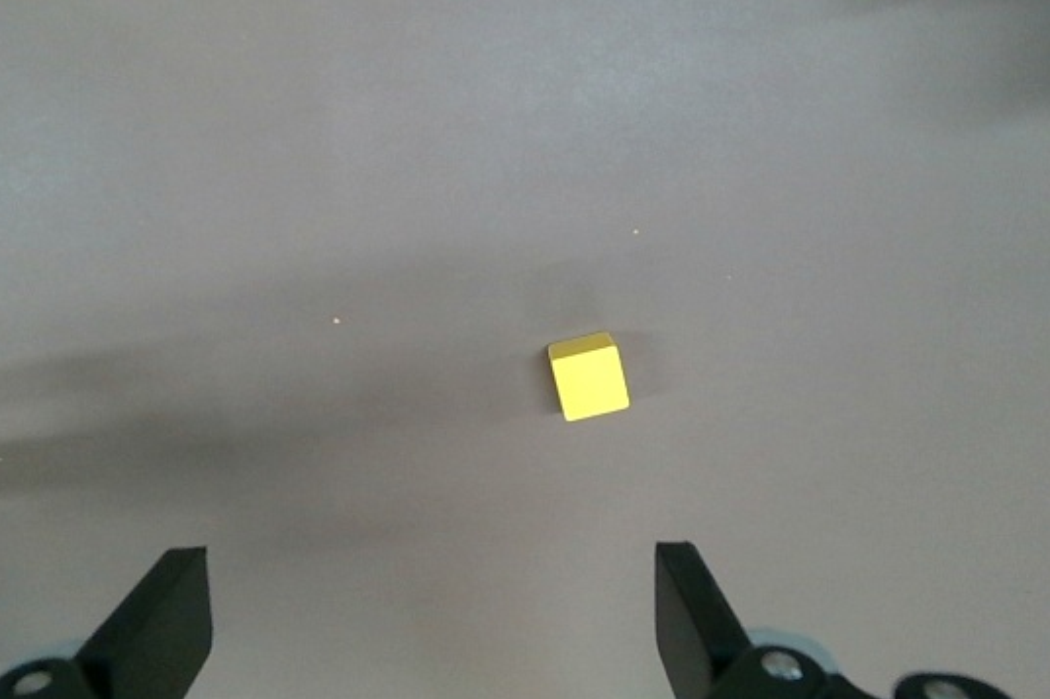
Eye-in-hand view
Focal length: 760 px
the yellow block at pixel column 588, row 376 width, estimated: 5cm.
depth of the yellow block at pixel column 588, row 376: 56cm.
